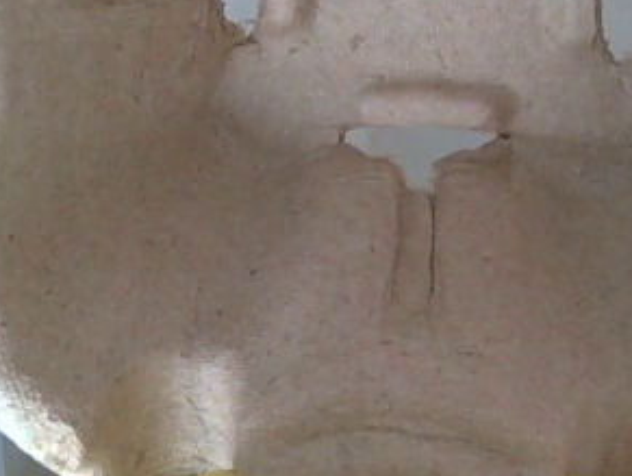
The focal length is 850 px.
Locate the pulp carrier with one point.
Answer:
[407, 131]

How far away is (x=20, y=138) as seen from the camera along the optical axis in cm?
8.4

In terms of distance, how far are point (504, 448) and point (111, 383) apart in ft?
0.138

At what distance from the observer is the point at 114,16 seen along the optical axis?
9.1 centimetres

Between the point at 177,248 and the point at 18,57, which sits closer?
the point at 18,57

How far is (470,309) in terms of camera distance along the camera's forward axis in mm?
93

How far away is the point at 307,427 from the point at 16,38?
0.046m

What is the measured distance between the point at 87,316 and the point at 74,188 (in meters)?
0.014

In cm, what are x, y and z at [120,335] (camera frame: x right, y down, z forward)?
(-2.1, 1.1, 9.6)

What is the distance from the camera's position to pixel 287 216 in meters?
0.106

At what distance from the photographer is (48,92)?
0.281 feet

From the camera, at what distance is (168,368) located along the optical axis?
0.316ft

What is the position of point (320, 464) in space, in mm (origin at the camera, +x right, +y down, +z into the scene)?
(1, 22, 84)

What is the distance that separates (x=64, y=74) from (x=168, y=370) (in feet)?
0.109

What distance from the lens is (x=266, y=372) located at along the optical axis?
91mm

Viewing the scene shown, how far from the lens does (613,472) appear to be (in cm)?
8.9
